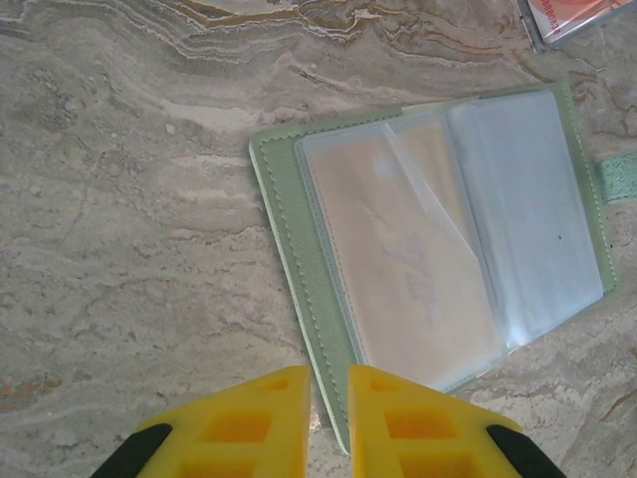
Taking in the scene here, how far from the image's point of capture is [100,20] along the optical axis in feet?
0.35

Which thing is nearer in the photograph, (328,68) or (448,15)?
(328,68)

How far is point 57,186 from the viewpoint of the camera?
0.10 m

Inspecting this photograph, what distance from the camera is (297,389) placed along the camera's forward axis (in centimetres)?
7.6

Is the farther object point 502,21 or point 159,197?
point 502,21

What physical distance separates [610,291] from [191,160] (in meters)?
0.20

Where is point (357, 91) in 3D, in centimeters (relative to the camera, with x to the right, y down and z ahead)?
(1.2, -5.3, 14.0)

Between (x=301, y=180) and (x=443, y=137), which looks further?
(x=443, y=137)

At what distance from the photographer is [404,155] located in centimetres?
14.6

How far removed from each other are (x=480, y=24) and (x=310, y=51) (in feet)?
0.28

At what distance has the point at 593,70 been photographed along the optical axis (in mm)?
200

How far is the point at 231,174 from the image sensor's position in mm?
119

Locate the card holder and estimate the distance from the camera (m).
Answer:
(428, 239), 0.148 m

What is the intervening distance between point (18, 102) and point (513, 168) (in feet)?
0.57

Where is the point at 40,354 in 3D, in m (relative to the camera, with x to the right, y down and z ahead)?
(-0.071, 0.028, 0.096)

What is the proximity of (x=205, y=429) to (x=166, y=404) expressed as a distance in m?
0.05

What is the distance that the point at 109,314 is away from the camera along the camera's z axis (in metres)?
0.10

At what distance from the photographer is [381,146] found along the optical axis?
0.14 m
